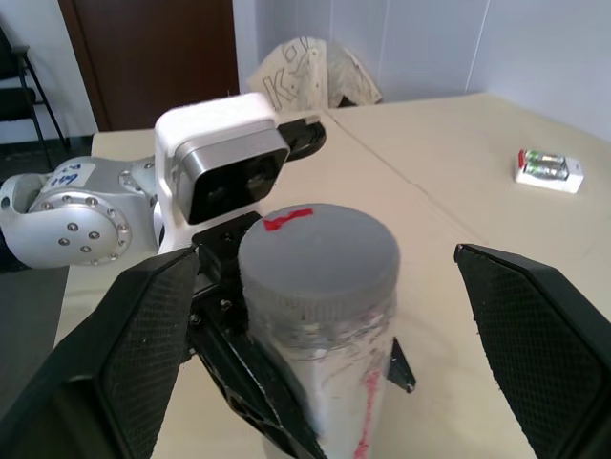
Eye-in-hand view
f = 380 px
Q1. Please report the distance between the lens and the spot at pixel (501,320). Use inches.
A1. Approximately 3.2 inches

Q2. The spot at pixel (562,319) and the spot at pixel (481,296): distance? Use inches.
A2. Approximately 1.1 inches

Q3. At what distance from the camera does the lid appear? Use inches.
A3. Approximately 4.4 inches

